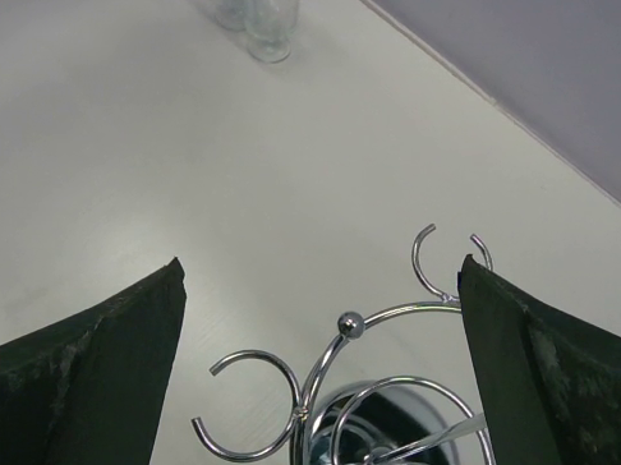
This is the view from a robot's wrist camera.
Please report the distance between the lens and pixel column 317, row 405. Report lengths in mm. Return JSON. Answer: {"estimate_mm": 462}
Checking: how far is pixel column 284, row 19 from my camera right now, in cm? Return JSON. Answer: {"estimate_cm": 59.2}
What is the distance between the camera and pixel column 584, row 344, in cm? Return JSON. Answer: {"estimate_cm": 8.3}
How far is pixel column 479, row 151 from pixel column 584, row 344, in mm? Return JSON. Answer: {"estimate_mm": 572}
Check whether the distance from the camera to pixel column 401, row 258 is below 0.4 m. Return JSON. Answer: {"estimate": false}
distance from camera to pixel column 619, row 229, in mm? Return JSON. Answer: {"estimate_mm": 584}
